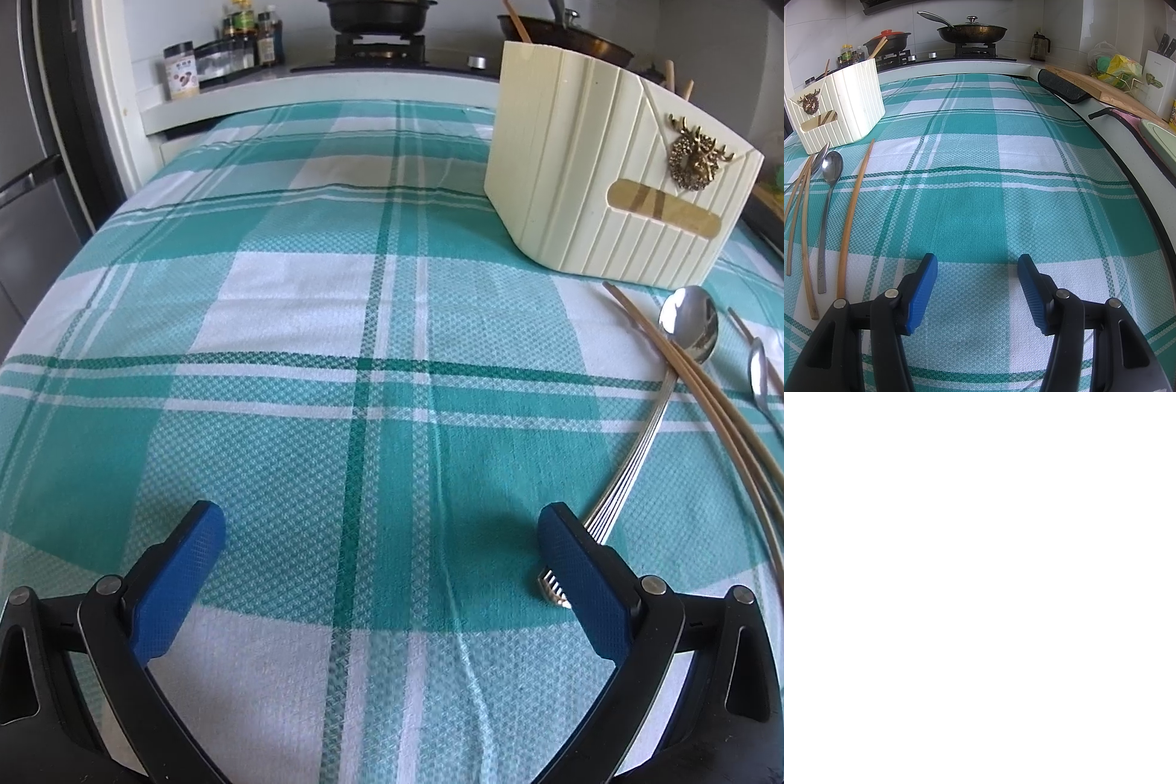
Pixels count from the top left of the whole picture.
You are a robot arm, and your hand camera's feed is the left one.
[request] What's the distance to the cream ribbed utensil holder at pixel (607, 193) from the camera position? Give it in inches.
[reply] 5.8 in.
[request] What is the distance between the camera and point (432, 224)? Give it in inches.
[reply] 8.4 in.
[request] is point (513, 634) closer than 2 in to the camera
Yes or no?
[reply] No.
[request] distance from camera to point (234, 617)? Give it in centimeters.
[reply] 8.9 cm.
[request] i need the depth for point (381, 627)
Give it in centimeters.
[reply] 9.1 cm.
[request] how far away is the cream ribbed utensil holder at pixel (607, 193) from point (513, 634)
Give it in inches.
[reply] 7.7 in.
